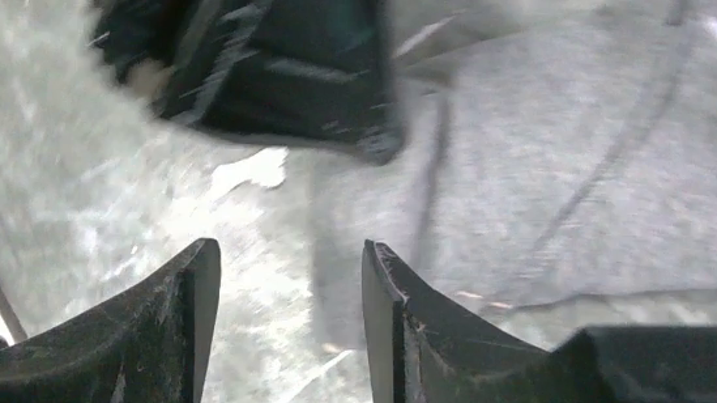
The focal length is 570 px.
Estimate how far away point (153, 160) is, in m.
0.23
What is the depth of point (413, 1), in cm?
21.1
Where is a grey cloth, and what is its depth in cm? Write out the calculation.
Position in the image: (639, 172)
Edges: (574, 19), (590, 295)
Apparent size = sqrt((590 - 574)**2 + (295 - 19)**2) = 276 px
Real size ~ 9.5 cm
Depth = focal length * real size / apparent size = 570 * 9.5 / 276 = 19.6 cm
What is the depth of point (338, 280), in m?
0.21
